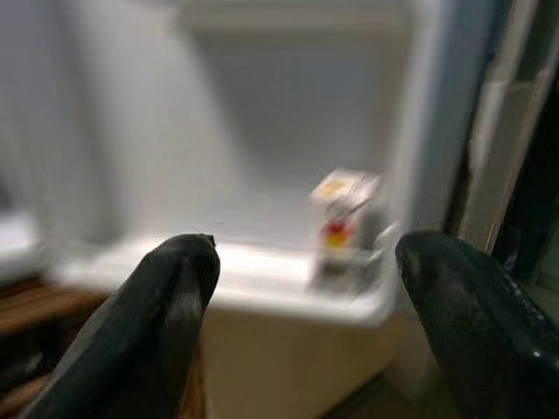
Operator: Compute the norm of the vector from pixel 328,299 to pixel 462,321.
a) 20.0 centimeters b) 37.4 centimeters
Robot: a)
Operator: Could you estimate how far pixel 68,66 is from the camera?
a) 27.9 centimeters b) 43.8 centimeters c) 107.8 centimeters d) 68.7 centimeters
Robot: a)
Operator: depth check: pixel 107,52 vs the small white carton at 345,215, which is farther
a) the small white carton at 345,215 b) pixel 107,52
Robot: b)
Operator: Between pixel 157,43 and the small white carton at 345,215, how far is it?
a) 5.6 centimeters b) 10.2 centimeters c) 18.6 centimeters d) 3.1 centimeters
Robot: c)
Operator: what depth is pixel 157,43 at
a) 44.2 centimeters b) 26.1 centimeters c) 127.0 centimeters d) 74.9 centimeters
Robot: b)
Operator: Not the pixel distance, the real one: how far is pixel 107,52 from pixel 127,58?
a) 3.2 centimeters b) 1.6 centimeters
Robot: b)
